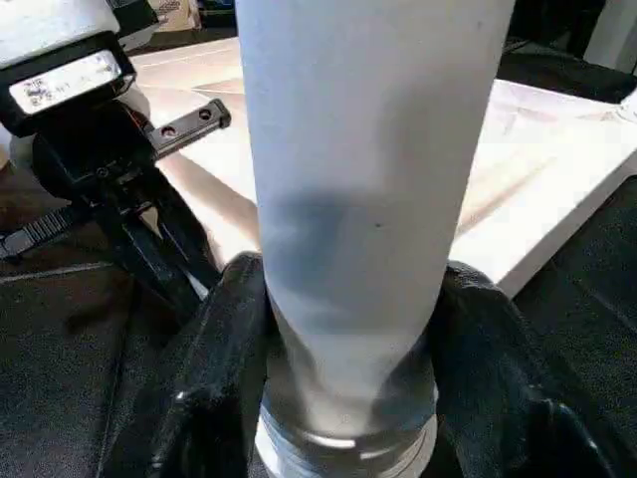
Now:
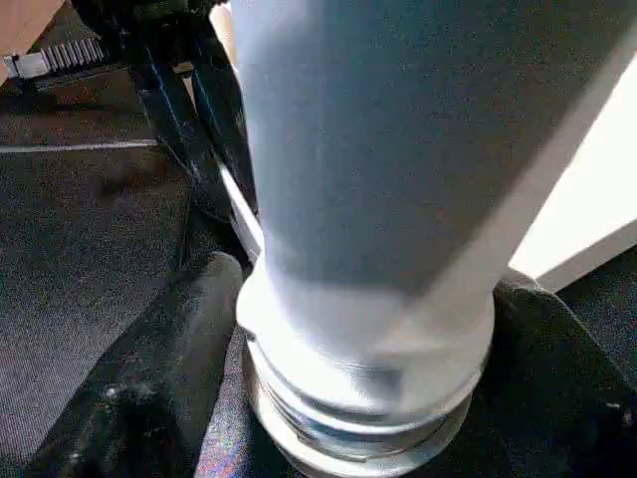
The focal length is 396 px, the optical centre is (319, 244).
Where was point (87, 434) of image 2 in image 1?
on the gripper
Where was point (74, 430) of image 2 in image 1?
on the gripper
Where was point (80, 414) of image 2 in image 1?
on the gripper
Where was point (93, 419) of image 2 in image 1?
on the gripper
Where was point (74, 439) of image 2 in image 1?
on the gripper
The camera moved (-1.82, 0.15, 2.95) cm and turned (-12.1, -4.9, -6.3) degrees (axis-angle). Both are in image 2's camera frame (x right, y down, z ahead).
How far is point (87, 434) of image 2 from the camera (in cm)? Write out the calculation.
Match in image 1: it moves with the camera, so can't triangulate
Depth ≈ 5.3 cm
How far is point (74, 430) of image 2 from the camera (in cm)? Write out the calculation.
Match in image 1: it moves with the camera, so can't triangulate
Depth ≈ 5.3 cm
